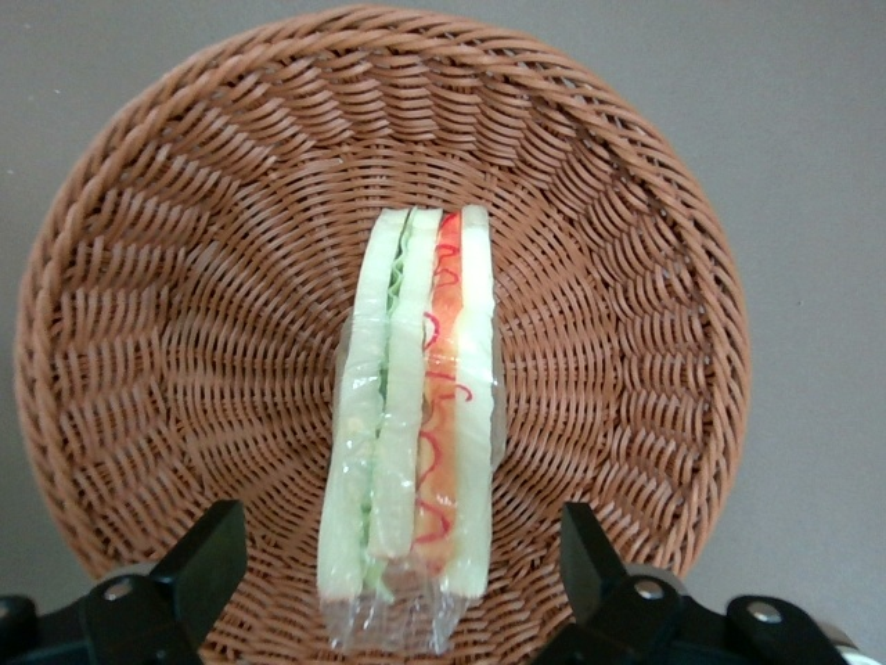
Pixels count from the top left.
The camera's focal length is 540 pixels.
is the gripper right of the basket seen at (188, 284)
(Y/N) Y
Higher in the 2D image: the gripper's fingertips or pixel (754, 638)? The gripper's fingertips
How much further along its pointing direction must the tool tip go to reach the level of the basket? 97 millimetres
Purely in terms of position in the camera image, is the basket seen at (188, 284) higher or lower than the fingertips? Higher
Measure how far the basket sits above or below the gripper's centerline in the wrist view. Up: 63 millimetres
